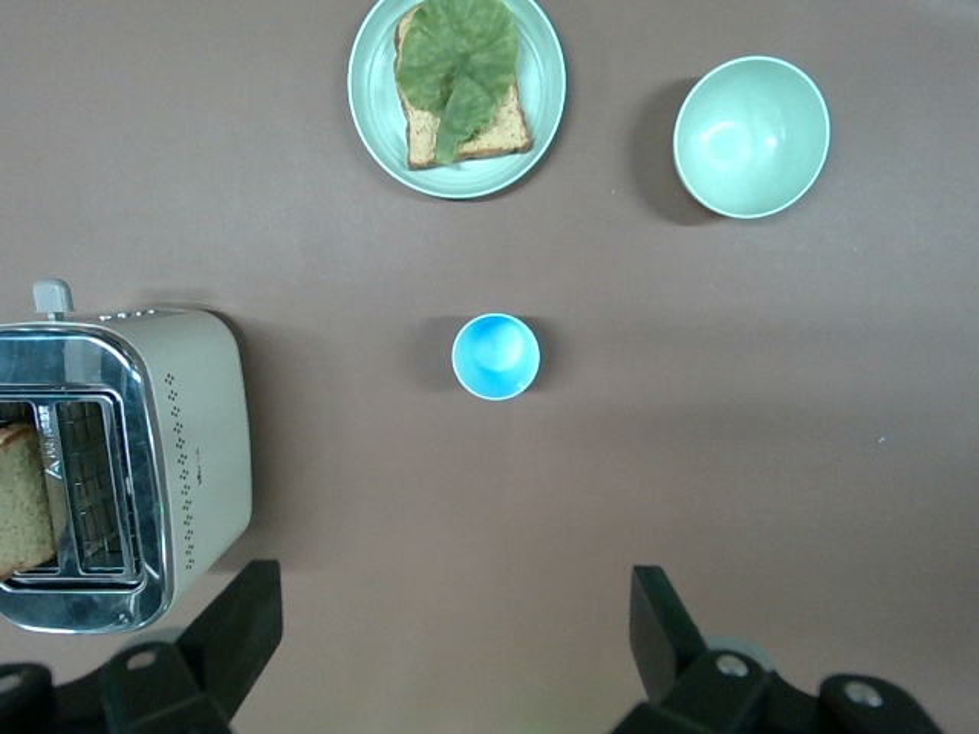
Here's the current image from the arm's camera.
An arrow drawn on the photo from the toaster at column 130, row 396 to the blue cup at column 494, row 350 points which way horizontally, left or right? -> Right
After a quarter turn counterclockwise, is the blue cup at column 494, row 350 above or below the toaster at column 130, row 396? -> Above
